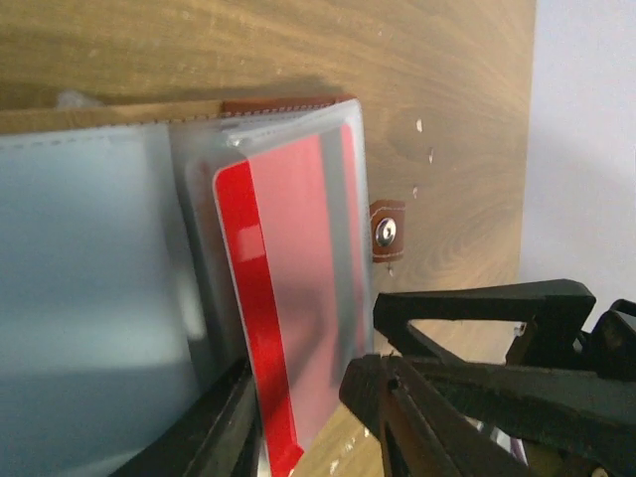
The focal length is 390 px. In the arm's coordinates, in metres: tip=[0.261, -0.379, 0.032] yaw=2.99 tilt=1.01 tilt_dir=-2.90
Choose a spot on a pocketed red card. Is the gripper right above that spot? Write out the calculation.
Pocketed red card: pixel (288, 204)
Spot straight below the gripper: (296, 375)
Error right in the picture ≈ -0.004 m
Error up in the picture ≈ 0.043 m
Picture right, in the arm's axes = (cos(yaw), sin(yaw)) = (cos(2.99), sin(2.99)) = (-0.989, 0.151)
Picture up, in the arm's axes = (-sin(yaw), cos(yaw)) = (-0.151, -0.989)
Move = error right × picture right + error up × picture up = -0.004 × (-0.989, 0.151) + 0.043 × (-0.151, -0.989) = (-0.003, -0.043) m
Target = tip + move = (0.261, -0.379) + (-0.003, -0.043) = (0.258, -0.422) m
Length of the move = √((-0.003)² + (-0.043)²) = 0.043 m
Lined up (within 0.02 m)? 0.043 ≥ 0.02, so no
